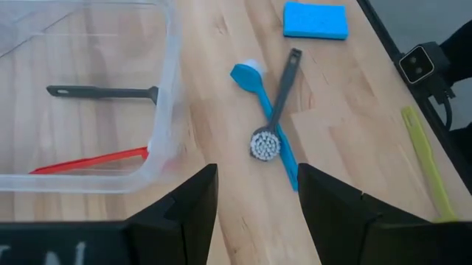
how far ahead along the gripper direction is the blue sponge
[millimeters] -> about 336 millimeters
To line the hand up with the blue sponge, how far left or right, and how far up or down (millimeters)? -> 112 millimeters right / 99 millimeters up
How far laterally do the gripper fingers have to travel to be aligned with the grey brush handle at (289, 74) (millimeters)? -> 68 millimeters right
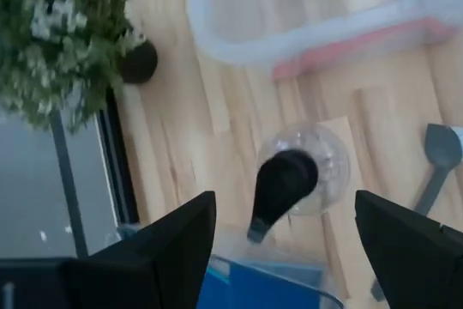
how far ahead along the gripper direction is the grey brush at (452, 142)
[millimeters] -> about 157 millimeters
How far laterally do the gripper fingers have to travel to be aligned with the grey brush at (452, 142) (millimeters)? -> 171 millimeters right
